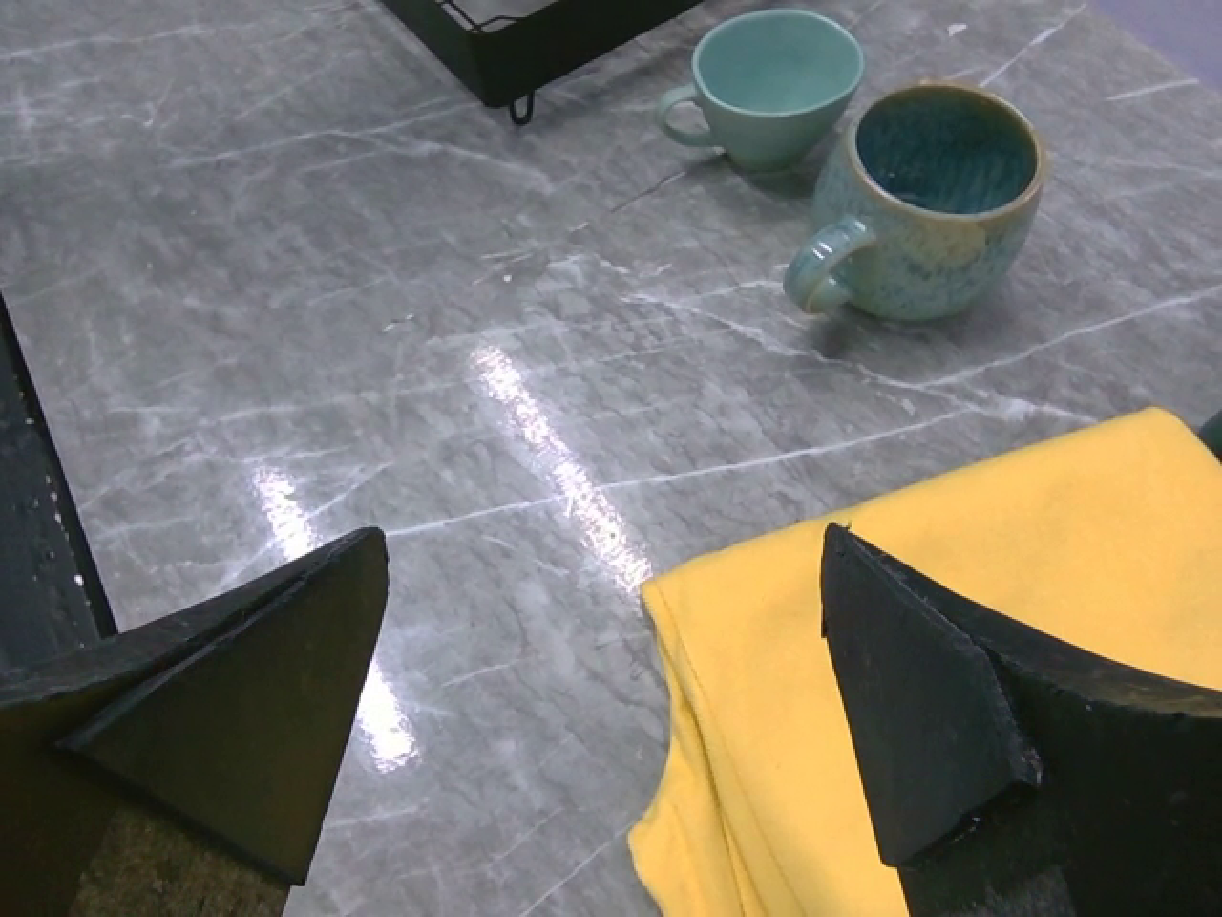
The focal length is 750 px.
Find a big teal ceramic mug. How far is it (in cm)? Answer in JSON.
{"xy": [930, 182], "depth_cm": 41.2}
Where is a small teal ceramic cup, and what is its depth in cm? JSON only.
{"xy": [774, 71], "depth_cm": 44.8}
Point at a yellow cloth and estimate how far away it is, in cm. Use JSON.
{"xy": [1083, 533], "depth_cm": 32.0}
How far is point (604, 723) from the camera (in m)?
0.327
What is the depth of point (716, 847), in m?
0.285
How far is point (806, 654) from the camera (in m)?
0.310
